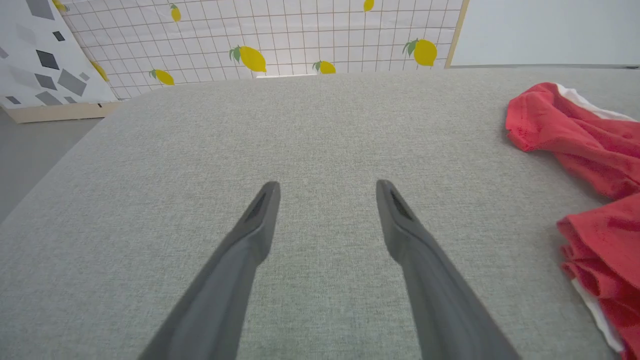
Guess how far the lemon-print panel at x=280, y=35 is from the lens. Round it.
79 centimeters
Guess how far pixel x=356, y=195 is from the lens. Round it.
20 centimeters
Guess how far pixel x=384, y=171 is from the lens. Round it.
22 centimeters
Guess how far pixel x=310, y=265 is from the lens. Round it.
17 centimeters
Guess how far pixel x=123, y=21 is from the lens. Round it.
76 centimeters
